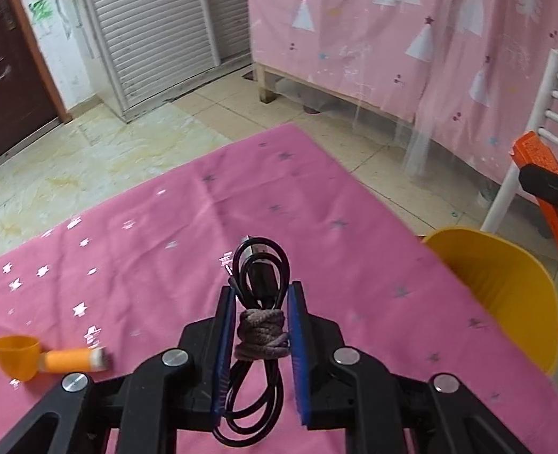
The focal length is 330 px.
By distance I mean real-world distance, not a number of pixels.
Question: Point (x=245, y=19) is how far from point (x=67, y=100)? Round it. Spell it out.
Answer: one hundred forty-five centimetres

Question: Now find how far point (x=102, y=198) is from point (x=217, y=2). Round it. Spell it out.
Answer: one hundred forty-seven centimetres

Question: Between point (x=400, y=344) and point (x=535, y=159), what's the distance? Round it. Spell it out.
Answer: fifteen centimetres

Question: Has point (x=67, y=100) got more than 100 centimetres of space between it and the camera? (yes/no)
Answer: yes

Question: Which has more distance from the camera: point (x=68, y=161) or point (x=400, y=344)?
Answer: point (x=68, y=161)

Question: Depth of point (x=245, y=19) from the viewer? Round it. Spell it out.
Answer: two hundred centimetres

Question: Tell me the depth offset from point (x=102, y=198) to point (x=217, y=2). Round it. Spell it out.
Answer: thirty-six centimetres

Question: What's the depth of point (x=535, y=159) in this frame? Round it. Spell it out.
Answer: sixteen centimetres

